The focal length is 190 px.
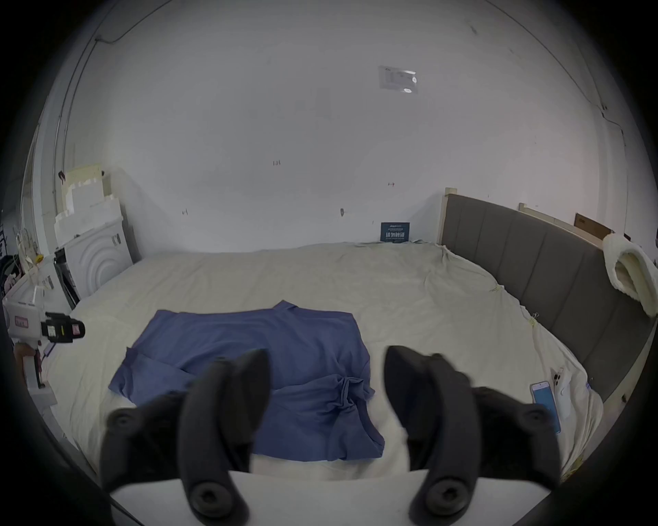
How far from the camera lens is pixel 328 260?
0.856 metres

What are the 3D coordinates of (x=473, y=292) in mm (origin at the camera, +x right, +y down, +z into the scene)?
(491, 98, 541)

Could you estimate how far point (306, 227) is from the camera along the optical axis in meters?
1.058

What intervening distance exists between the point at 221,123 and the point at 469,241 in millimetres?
1403

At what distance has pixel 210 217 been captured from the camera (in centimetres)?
100.9

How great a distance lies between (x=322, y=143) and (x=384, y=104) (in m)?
0.414

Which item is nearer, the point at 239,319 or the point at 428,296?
the point at 239,319

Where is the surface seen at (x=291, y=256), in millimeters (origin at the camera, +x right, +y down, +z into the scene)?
(-182, -33, 924)

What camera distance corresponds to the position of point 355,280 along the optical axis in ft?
2.252

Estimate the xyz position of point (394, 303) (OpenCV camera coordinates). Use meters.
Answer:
(0.194, 0.118, 0.551)

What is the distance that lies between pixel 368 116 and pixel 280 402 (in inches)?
46.78

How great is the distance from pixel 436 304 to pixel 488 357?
0.227 meters

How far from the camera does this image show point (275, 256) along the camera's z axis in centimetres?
93.6

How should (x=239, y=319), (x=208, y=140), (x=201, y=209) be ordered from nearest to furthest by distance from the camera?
(x=239, y=319), (x=208, y=140), (x=201, y=209)

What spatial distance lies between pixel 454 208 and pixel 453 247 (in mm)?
201

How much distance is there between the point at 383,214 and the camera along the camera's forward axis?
3.423 ft

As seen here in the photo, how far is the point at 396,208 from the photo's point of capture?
1.028 meters

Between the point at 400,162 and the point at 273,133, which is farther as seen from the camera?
the point at 400,162

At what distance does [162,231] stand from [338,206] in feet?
3.989

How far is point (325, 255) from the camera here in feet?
2.989

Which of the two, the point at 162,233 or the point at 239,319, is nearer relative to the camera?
the point at 239,319

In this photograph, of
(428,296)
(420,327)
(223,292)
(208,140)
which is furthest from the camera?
(208,140)

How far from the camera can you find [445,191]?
0.941 m
